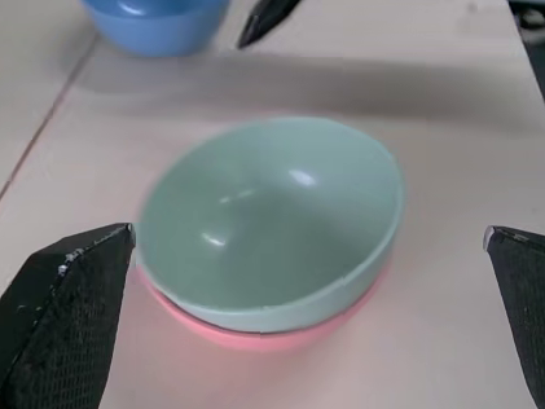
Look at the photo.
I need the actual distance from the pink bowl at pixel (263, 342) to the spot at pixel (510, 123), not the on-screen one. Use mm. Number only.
265
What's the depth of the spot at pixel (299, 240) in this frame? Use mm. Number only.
294
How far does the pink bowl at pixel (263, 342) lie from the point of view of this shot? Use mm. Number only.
221
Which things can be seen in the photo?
Green, pink and blue bowls, black gripper jaws, a black pointed object, a pale tabletop
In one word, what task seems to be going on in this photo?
Stacking
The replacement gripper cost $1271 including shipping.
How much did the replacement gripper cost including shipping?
$1271
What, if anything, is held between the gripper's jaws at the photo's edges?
Nothing, the jaws are open
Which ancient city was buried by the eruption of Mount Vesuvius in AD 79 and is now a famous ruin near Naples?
Pompeii
